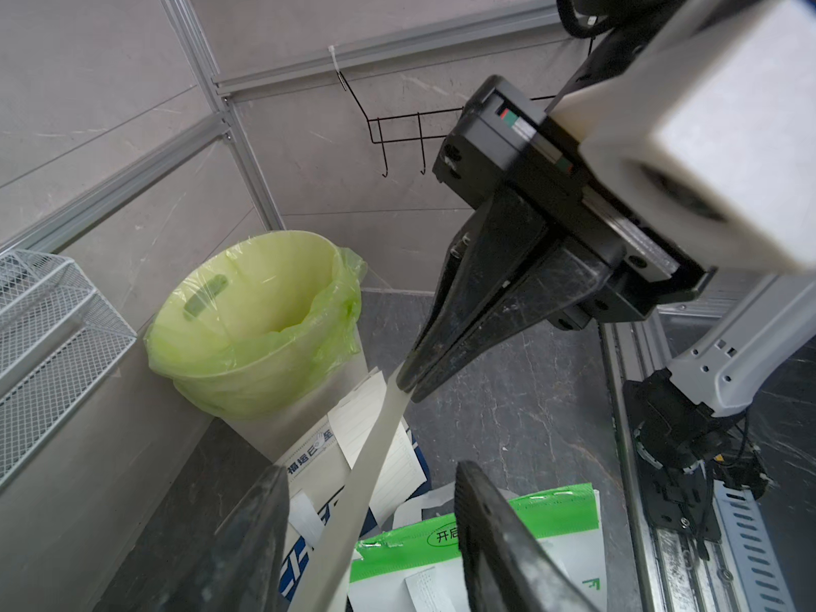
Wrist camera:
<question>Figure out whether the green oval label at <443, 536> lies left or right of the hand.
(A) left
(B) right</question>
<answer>(B)</answer>
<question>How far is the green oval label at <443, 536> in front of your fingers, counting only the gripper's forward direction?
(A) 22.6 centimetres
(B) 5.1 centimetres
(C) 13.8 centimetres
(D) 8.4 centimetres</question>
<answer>(D)</answer>
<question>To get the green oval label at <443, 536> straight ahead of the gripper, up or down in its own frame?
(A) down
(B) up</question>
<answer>(A)</answer>
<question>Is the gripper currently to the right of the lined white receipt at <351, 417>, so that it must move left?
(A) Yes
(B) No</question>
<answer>(A)</answer>
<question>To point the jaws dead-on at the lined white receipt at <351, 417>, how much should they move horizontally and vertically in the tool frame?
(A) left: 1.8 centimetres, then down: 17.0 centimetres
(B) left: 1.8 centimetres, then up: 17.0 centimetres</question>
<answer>(A)</answer>
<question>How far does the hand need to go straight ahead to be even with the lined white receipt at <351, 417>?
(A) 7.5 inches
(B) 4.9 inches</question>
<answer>(A)</answer>
